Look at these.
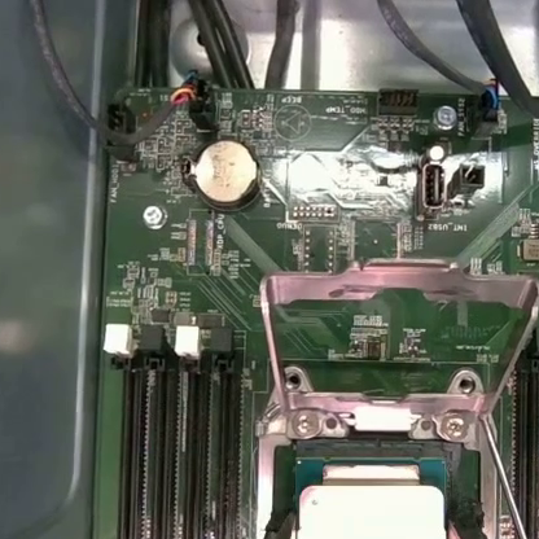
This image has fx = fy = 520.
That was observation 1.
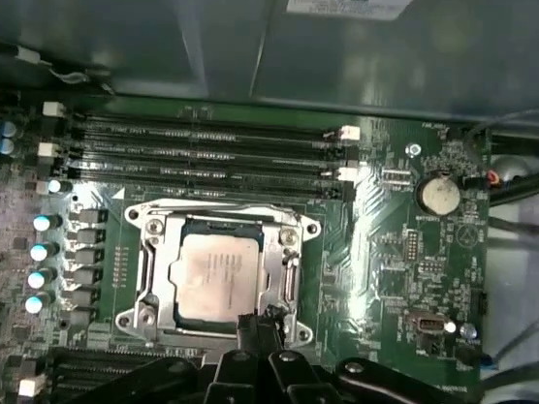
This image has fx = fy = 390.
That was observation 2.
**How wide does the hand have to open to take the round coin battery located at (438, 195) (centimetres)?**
2 centimetres

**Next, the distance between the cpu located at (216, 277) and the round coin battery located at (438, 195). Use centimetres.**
13 centimetres

